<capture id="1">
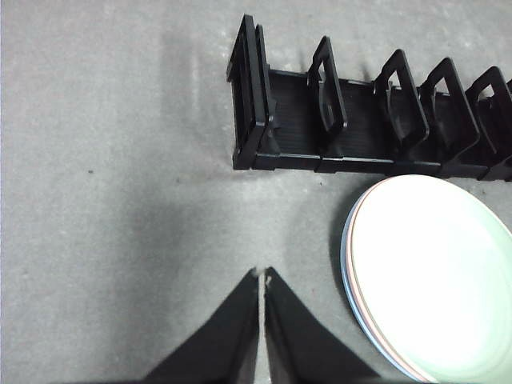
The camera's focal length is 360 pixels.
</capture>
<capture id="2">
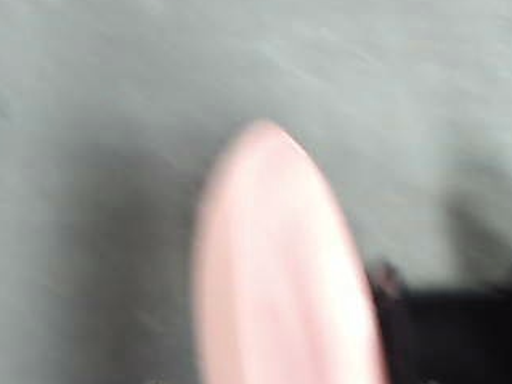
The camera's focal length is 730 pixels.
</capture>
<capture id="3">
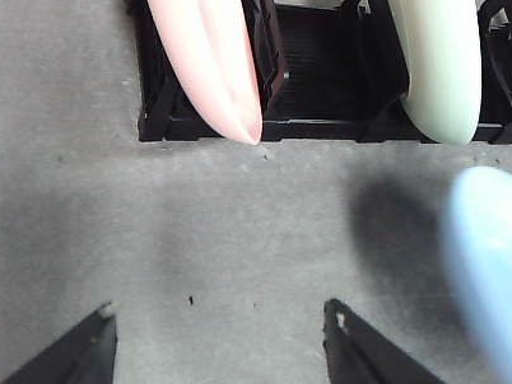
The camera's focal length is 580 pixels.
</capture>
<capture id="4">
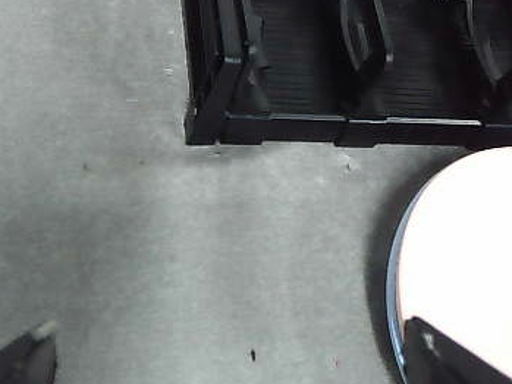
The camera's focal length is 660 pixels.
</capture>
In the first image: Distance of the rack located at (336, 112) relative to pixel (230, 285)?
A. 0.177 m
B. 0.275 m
A. 0.177 m
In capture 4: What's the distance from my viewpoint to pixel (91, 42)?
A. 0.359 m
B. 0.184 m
A. 0.359 m
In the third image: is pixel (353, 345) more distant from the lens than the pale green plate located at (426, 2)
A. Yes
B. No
B. No
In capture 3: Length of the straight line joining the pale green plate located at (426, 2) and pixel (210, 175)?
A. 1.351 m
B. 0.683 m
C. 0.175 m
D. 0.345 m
C. 0.175 m
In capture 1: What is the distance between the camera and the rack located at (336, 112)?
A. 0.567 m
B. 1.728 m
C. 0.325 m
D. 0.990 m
C. 0.325 m
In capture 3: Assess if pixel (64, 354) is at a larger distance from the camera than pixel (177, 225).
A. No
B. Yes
A. No
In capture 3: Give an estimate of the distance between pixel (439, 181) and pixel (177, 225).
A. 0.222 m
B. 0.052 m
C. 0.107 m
A. 0.222 m
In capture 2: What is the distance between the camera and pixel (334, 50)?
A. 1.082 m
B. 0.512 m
B. 0.512 m
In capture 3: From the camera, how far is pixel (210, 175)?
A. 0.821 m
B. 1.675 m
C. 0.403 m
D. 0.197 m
C. 0.403 m
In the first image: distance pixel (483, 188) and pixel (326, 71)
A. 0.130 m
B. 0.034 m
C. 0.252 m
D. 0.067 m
C. 0.252 m
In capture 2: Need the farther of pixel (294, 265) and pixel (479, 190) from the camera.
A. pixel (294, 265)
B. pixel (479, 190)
B. pixel (479, 190)
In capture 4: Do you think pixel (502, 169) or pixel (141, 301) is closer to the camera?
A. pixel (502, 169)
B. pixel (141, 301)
B. pixel (141, 301)
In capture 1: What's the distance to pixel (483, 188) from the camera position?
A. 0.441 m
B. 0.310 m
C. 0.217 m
A. 0.441 m
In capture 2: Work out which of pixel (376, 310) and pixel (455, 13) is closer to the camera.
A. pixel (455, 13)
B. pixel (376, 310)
B. pixel (376, 310)
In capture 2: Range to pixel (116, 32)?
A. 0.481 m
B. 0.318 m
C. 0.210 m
A. 0.481 m
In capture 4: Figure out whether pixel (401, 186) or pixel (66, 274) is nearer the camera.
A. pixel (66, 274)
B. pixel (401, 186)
A. pixel (66, 274)
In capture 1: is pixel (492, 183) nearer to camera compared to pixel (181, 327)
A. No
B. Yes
A. No
